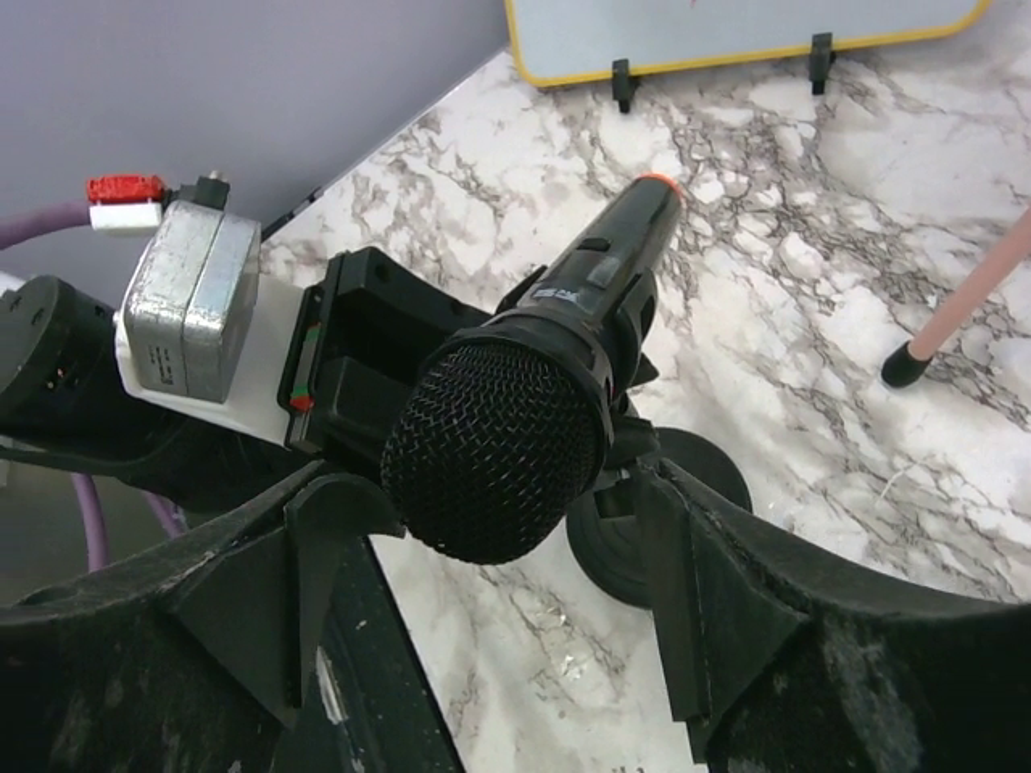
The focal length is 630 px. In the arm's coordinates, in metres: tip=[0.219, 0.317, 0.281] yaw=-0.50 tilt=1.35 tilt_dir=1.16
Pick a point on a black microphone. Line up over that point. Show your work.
Black microphone: pixel (500, 438)
Spot straight below the gripper: (674, 612)
Gap right in the picture ≈ 0.009 m (measured parallel to the ground, though from here the point appears left of the landing spot)
Gap up in the picture ≈ 0.000 m
Picture right, in the arm's axes = (cos(yaw), sin(yaw)) = (cos(-0.50), sin(-0.50)) = (0.878, -0.479)
Picture up, in the arm's axes = (-sin(yaw), cos(yaw)) = (0.479, 0.878)
Move = gap right * picture right + gap up * picture up = 0.009 * (0.878, -0.479) + 0.000 * (0.479, 0.878) = (0.008, -0.004) m
Goal = tip + move = (0.219, 0.317) + (0.008, -0.004) = (0.227, 0.313) m
Distance to move = sqrt(0.008^2 + (-0.004)^2) = 0.009 m
Lined up before moving (within 0.02 m)? 0.009 < 0.02, so yes
